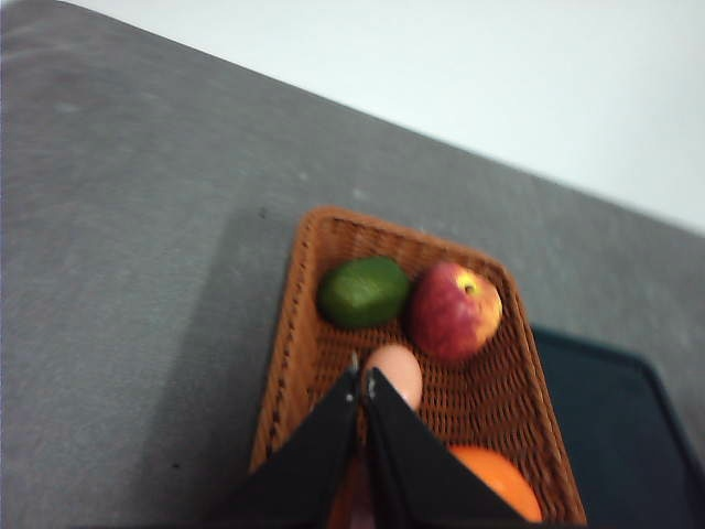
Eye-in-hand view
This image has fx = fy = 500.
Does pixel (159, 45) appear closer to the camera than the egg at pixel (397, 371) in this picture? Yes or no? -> No
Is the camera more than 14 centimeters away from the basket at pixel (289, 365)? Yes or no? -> Yes
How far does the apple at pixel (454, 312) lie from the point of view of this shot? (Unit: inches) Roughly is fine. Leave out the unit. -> 15
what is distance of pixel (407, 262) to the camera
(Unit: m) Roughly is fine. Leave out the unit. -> 0.45
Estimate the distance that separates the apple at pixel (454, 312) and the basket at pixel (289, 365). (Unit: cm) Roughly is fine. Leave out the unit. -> 14
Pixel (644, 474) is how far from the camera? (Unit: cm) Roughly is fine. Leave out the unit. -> 42
